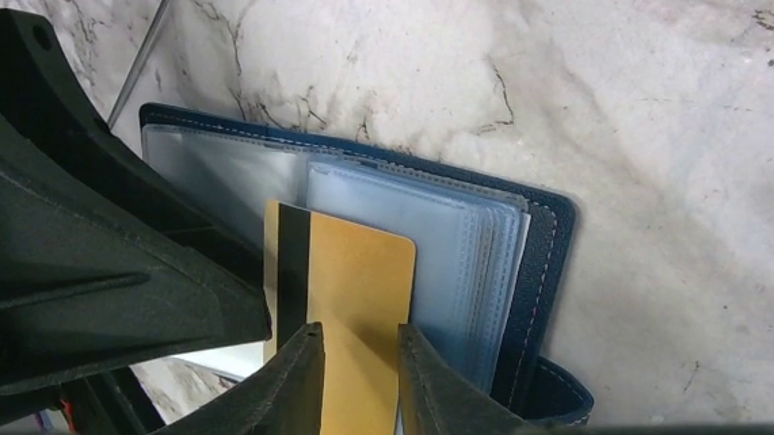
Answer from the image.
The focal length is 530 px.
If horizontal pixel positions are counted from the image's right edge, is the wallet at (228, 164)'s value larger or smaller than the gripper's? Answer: larger
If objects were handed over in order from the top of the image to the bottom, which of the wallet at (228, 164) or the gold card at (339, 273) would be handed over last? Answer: the gold card
